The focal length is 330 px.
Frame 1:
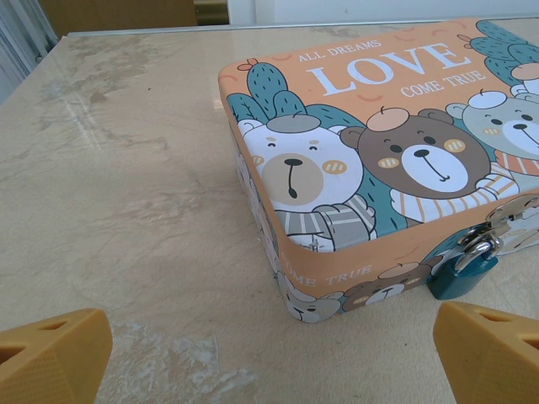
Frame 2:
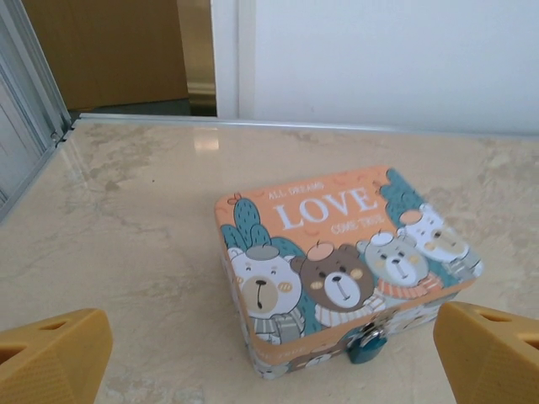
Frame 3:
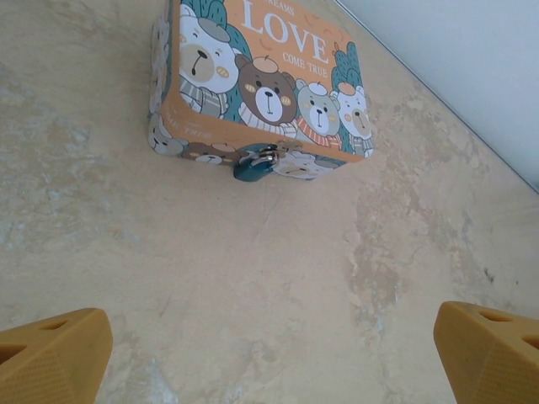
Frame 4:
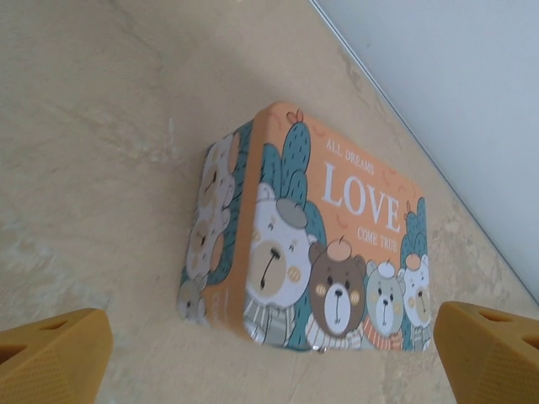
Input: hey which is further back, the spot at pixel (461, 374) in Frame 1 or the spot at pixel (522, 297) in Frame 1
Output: spot at pixel (522, 297) in Frame 1
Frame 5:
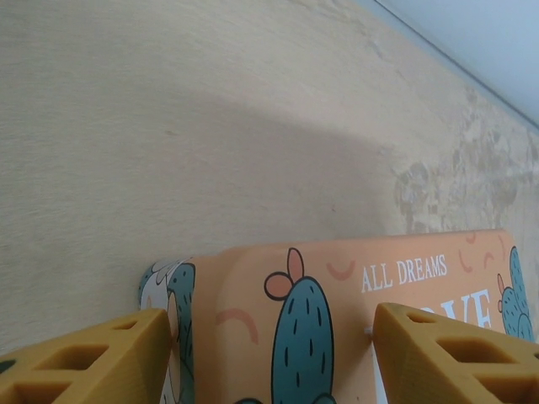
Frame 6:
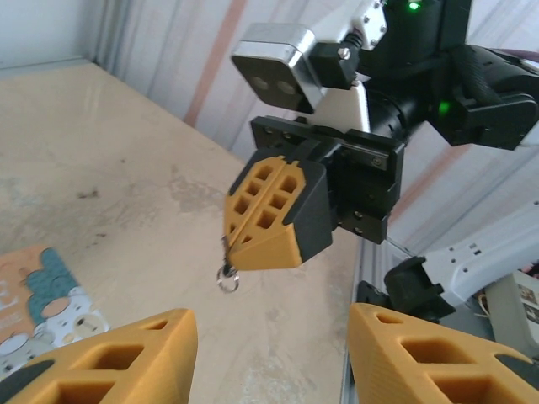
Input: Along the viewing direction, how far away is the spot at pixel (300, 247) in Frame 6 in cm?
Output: 18.4
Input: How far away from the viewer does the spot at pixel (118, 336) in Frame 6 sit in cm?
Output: 7.3
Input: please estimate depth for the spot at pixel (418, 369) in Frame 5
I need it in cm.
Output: 6.6
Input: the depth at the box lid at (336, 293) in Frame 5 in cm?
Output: 8.8
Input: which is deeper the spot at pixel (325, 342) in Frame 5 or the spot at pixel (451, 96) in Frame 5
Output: spot at pixel (451, 96) in Frame 5
